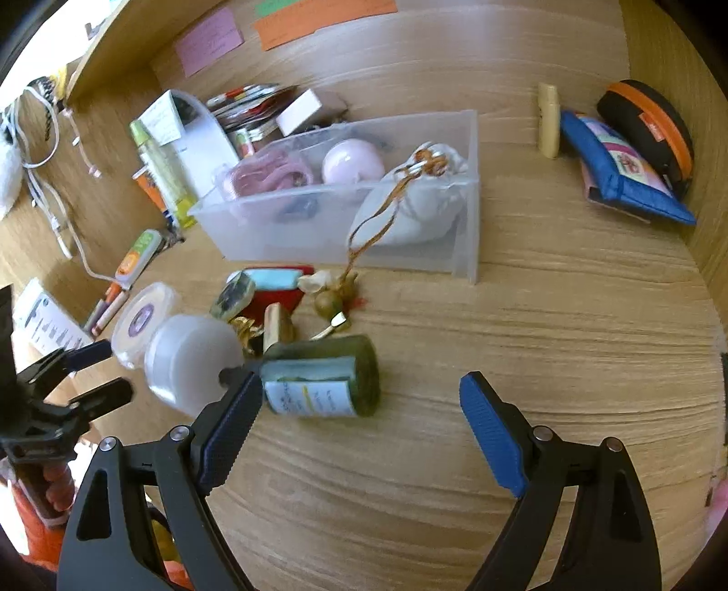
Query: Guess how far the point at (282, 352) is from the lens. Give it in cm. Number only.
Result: 13.9
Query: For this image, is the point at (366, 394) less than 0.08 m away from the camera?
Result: no
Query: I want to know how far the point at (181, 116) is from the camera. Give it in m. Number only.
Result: 0.268
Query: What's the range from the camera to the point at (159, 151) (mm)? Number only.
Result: 309
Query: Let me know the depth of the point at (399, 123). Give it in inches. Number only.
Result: 9.6
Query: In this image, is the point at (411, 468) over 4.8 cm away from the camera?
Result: yes
